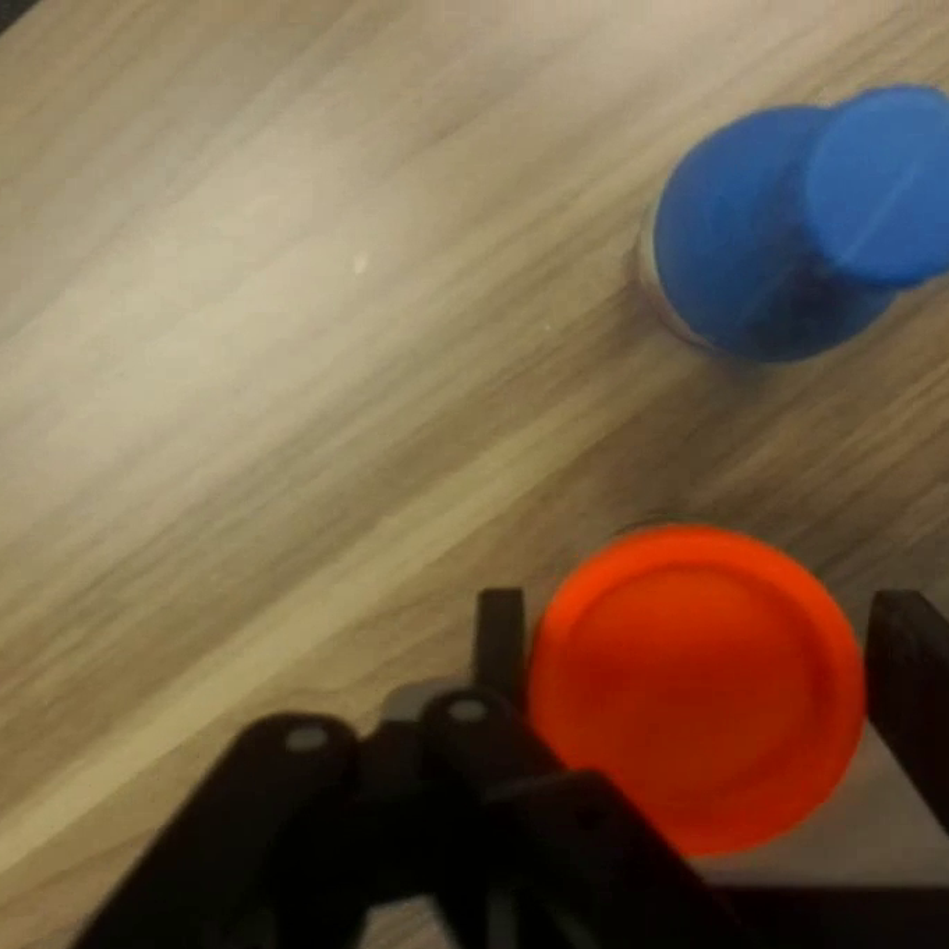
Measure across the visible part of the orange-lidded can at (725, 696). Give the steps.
Real size ≈ 5.2 cm
Opposite edges: (568, 574), (838, 784)
Apparent size = √((838 - 568)² + (784 - 574)²) = 342 px
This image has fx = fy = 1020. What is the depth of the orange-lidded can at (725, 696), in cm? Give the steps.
Depth = focal length · real size / apparent size = 1020 · 5.2 / 342 = 15.5 cm
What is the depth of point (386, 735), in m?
0.126
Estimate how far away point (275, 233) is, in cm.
19.8
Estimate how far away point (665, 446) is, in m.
0.201
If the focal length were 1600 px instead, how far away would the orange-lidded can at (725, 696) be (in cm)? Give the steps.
Depth = focal length · real size / apparent size = 1600 · 5.2 / 342 = 24.3 cm
